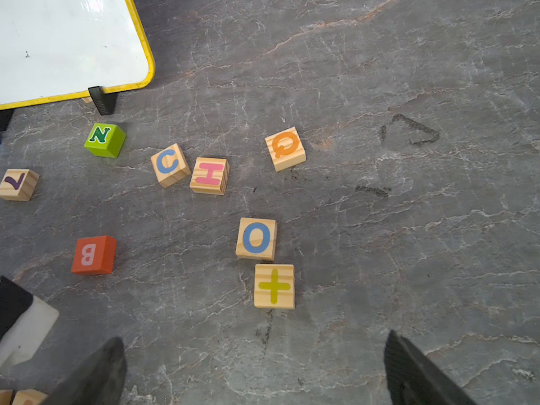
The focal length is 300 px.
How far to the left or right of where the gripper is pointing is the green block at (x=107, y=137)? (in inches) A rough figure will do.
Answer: 6 in to the left or so.
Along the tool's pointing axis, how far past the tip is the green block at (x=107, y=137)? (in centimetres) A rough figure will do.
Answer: The green block at (x=107, y=137) is 24 cm ahead.
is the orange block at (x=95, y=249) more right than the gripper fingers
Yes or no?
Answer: No.
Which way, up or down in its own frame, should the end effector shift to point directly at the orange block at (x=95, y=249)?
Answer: Move down.
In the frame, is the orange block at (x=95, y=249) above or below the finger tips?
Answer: In the frame, the orange block at (x=95, y=249) is above the finger tips.
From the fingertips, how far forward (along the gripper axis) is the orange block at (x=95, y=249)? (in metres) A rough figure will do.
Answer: About 0.15 m along the axis.
